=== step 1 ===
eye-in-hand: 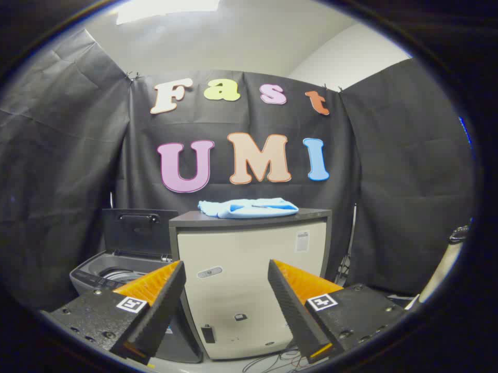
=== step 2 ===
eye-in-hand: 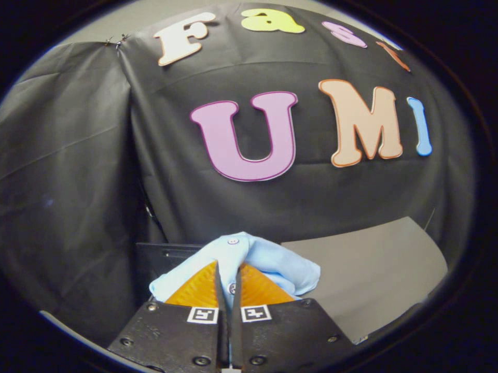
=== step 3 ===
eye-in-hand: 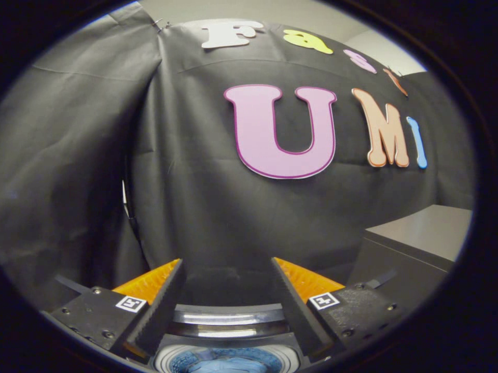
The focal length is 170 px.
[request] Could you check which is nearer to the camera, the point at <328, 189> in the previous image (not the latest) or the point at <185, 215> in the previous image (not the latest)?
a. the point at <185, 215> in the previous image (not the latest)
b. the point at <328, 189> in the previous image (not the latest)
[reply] b
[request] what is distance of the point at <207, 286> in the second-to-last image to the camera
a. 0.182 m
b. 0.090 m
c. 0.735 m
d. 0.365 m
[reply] b
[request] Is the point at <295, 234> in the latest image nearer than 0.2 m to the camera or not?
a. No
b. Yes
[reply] a
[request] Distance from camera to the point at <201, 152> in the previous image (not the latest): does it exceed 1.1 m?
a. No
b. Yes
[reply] a
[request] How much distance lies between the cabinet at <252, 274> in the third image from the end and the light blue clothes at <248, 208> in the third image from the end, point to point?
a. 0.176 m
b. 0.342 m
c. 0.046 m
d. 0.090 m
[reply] a
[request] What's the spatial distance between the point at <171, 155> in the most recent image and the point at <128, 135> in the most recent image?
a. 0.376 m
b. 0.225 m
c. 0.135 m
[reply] c
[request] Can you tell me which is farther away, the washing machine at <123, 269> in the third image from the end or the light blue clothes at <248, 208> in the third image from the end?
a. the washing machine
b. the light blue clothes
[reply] a
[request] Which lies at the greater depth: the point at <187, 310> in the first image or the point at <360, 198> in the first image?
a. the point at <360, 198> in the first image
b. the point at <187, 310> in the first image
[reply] a
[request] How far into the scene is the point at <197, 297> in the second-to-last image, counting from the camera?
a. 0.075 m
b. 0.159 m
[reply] a
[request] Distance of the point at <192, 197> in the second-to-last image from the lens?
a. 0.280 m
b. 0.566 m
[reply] b
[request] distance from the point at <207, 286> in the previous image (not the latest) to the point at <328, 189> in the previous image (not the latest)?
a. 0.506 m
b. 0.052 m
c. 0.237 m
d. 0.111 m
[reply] a
